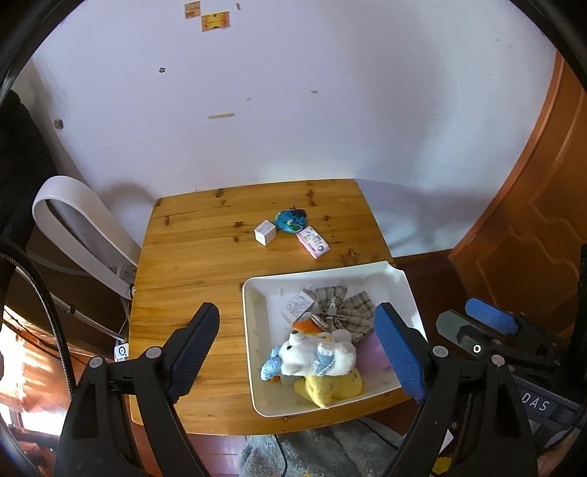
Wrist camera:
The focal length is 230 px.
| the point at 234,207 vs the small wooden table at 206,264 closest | The small wooden table at 206,264 |
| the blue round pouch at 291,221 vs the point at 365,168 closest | The blue round pouch at 291,221 |
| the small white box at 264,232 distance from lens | 0.513 meters |
